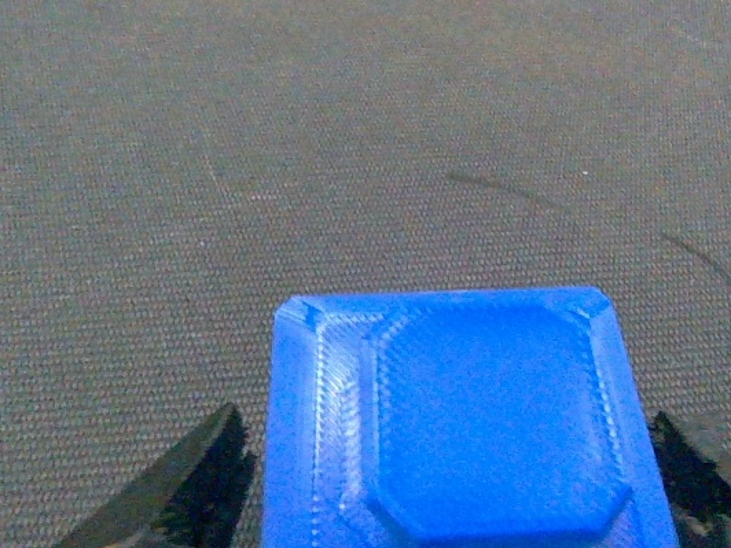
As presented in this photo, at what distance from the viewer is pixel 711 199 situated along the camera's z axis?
17.3 cm

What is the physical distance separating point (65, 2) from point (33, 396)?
0.604 feet

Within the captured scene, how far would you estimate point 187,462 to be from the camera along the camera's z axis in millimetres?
78

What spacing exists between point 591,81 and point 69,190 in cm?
18.6

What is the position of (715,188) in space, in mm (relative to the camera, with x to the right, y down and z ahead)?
(115, -28, 176)

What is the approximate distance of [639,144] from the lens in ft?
0.620

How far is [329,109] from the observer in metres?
0.202

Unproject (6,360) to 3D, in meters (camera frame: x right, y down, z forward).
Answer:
(-0.091, 0.022, 0.146)

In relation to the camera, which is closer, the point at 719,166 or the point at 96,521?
the point at 96,521

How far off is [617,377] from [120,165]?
0.555 ft

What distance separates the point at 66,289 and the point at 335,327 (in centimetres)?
11.4

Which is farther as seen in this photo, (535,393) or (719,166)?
(719,166)

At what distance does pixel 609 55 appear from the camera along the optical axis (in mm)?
221

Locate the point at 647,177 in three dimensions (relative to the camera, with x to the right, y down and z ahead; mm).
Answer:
(93, -32, 179)

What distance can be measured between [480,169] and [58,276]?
130 millimetres

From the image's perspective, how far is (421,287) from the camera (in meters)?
0.155

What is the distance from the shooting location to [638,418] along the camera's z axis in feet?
0.219

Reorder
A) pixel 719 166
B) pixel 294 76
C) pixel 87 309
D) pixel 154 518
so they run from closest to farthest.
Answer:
pixel 154 518 < pixel 87 309 < pixel 719 166 < pixel 294 76

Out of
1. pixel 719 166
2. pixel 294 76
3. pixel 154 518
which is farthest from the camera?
pixel 294 76

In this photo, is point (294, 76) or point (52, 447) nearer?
point (52, 447)

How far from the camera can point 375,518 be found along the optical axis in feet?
0.193

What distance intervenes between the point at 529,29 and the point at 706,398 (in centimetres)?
16.7

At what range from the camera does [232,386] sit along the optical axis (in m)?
0.139
